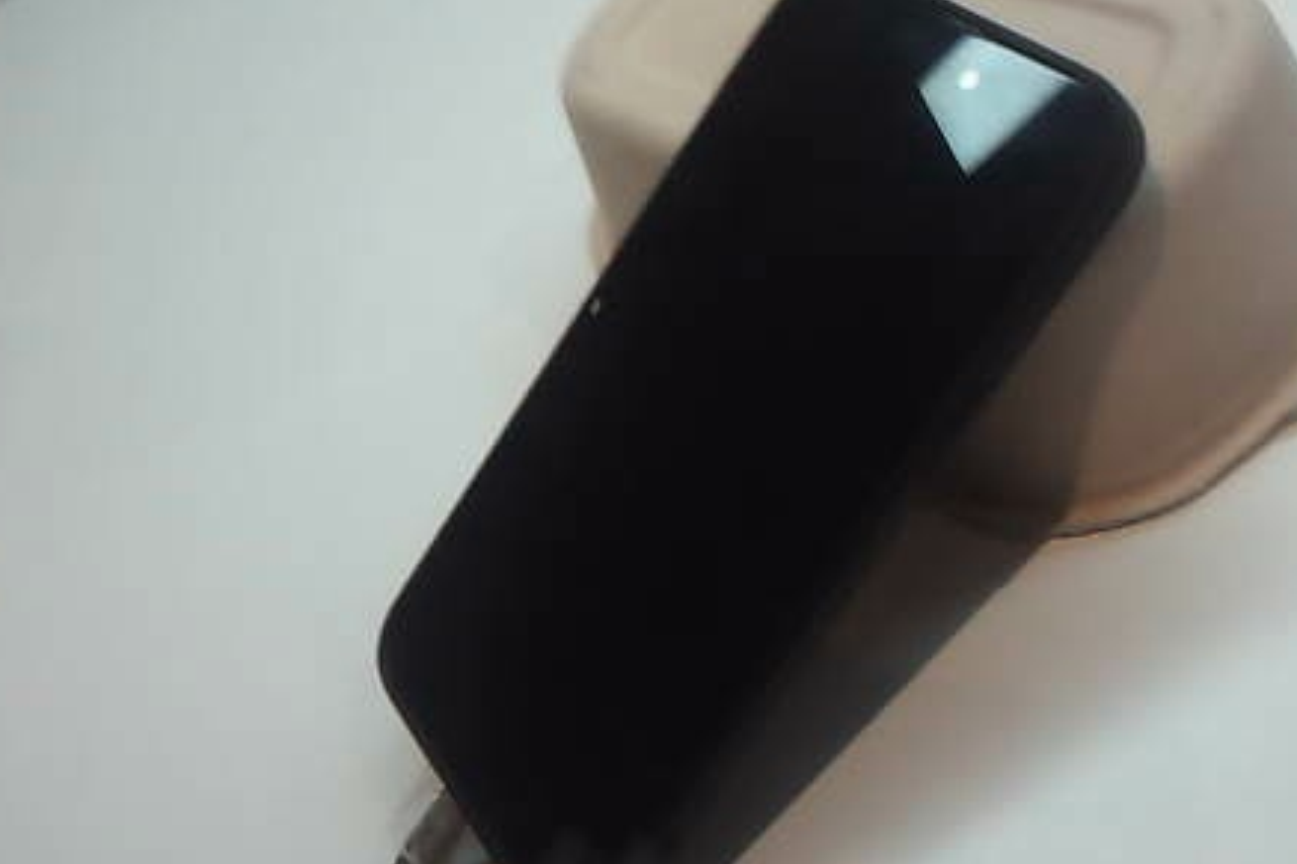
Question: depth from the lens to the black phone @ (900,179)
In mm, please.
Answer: 219 millimeters.

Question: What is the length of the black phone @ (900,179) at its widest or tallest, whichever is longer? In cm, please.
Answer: 16.2 centimeters.

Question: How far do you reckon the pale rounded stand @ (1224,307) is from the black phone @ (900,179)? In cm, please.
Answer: 5.9 centimeters.

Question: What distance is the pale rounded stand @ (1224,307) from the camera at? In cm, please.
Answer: 22.6 centimeters.

